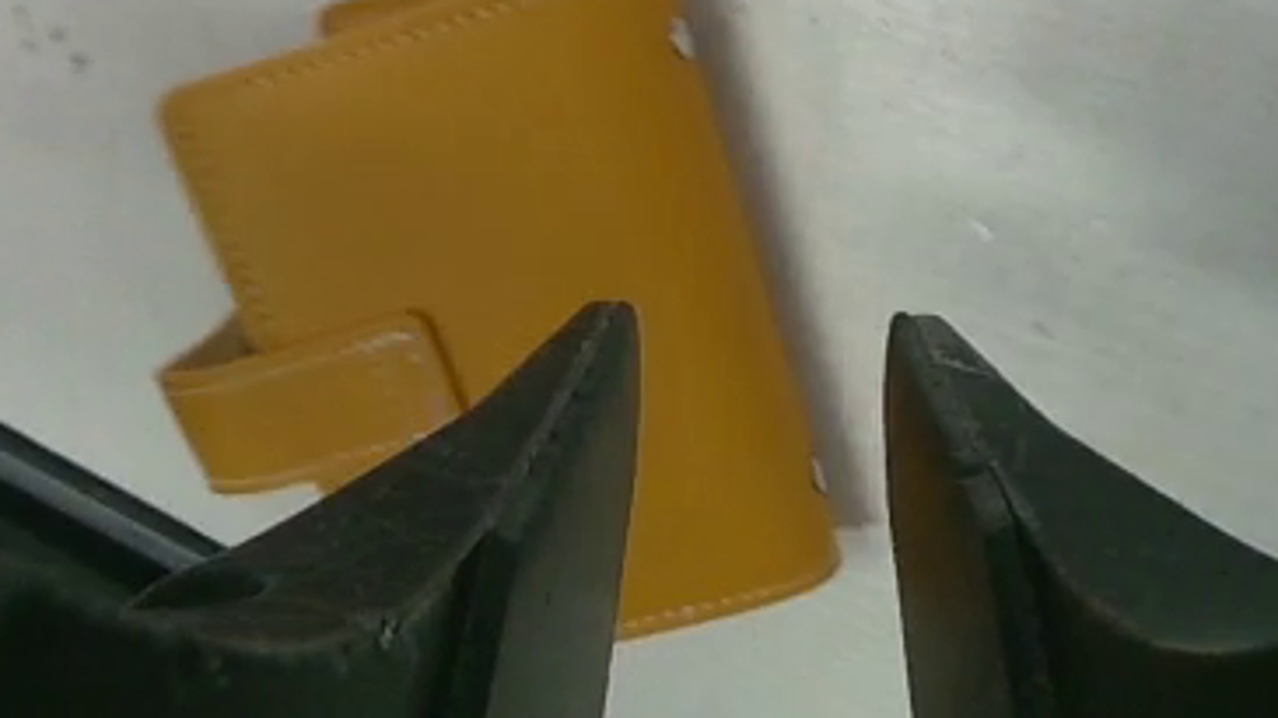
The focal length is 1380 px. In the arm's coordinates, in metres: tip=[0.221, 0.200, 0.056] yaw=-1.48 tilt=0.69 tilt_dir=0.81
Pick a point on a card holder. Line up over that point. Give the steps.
Card holder: at (491, 155)
Going straight down, the gripper lands at: (957, 171)
Gap right in the picture ≈ -0.063 m
Gap up in the picture ≈ -0.001 m
Picture right, in the arm's axes = (cos(yaw), sin(yaw)) = (cos(-1.48), sin(-1.48)) = (0.091, -0.996)
Picture up, in the arm's axes = (-sin(yaw), cos(yaw)) = (0.996, 0.091)
Move = gap right * picture right + gap up * picture up = -0.063 * (0.091, -0.996) + (-0.001) * (0.996, 0.091) = (-0.007, 0.063) m
Goal = tip + move = (0.221, 0.200) + (-0.007, 0.063) = (0.214, 0.263) m
Length of the move = sqrt((-0.007)^2 + 0.063^2) = 0.063 m
Lined up already (within 0.02 m)? 0.063 >= 0.02, so no
